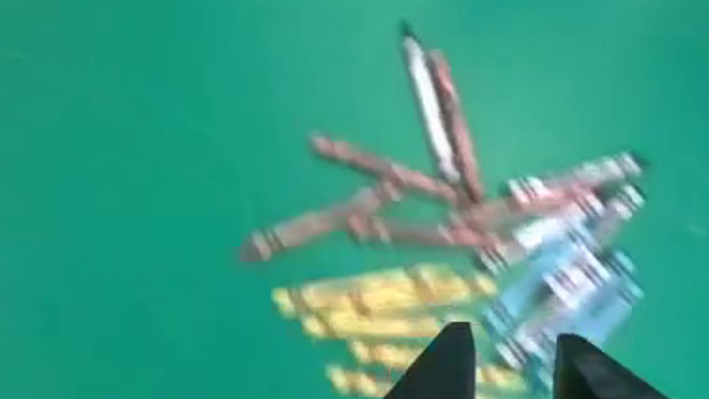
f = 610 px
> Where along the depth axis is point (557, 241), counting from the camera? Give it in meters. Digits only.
0.327
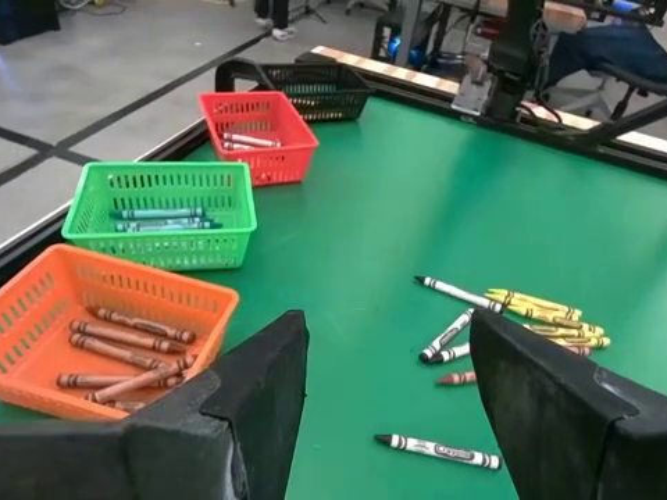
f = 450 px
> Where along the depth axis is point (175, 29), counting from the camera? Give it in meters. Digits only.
2.413
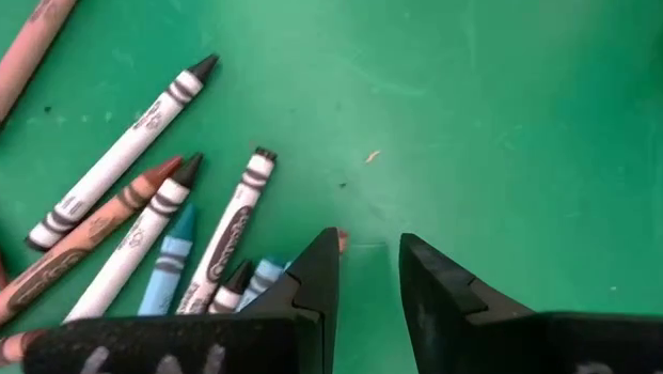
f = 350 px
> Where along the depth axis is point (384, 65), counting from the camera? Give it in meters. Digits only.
0.142
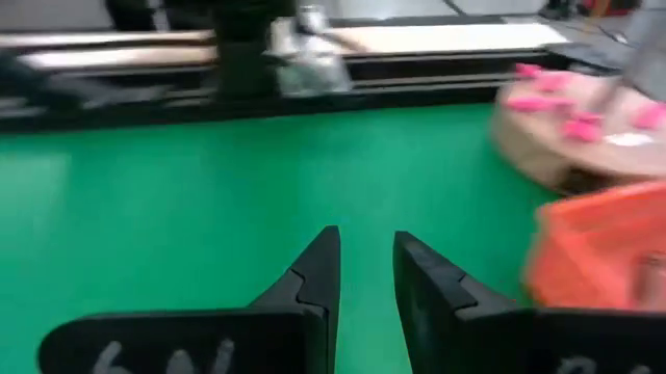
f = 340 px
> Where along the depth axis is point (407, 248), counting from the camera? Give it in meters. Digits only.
0.089
